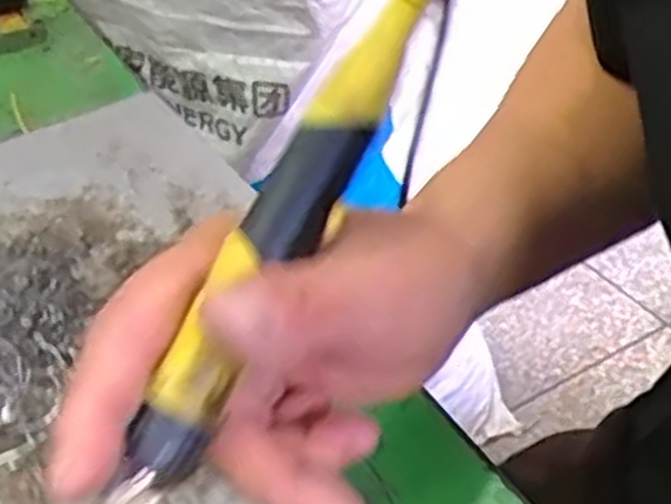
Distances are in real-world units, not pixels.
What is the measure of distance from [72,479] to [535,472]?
0.233 m

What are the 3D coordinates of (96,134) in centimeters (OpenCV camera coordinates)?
(-12.1, -5.9, 45.4)

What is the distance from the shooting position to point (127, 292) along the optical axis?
206mm

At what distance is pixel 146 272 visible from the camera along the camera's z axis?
0.210 meters

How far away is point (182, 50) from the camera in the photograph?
625 mm

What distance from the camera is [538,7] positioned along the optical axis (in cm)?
143.1

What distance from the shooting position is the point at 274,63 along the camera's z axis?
609mm

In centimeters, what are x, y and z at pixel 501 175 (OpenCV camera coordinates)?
(5.2, -2.4, 27.6)

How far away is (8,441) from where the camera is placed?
11.88 inches

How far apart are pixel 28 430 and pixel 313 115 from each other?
0.544 ft

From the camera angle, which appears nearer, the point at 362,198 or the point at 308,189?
the point at 308,189

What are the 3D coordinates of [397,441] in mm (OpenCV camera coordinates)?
(21, 64, 292)

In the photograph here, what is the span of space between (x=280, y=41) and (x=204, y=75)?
6.8 cm

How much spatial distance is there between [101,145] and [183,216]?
0.082 metres

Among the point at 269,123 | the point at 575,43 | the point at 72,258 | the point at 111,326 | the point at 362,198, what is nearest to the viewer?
the point at 111,326

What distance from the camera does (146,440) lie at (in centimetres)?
19.4

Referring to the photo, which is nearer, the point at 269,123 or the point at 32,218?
the point at 32,218

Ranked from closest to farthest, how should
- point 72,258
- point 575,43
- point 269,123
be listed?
point 575,43 → point 72,258 → point 269,123

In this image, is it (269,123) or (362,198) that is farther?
(362,198)

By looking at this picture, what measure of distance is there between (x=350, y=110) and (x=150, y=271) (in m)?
0.061

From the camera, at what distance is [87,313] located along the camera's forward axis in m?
0.352

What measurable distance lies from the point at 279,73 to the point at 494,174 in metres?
0.363

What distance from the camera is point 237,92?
0.629 m
